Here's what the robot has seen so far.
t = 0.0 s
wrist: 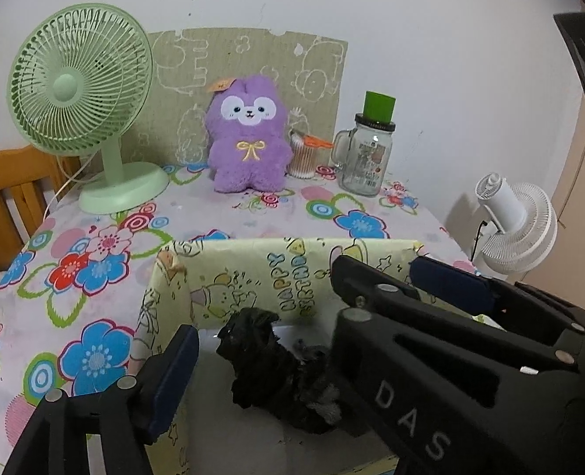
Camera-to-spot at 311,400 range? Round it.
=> Maybe 14 cm.
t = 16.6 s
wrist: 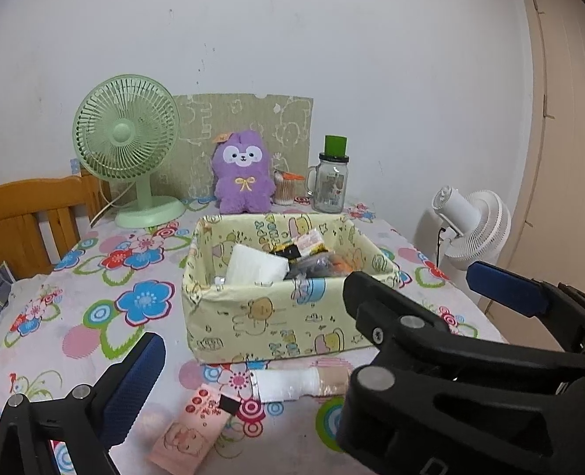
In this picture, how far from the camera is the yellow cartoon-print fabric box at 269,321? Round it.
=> 22 cm.
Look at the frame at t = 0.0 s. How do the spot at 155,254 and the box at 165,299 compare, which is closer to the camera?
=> The box at 165,299, by the look of it.
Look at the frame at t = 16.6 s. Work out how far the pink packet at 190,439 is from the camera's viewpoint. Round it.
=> Close to 15 cm.
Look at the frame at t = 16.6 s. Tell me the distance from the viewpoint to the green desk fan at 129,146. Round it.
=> Estimated at 40 cm.
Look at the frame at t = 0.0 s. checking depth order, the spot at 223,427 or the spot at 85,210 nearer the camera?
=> Should be the spot at 223,427.
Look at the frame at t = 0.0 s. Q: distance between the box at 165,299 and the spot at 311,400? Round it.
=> Around 10 cm, point to point.
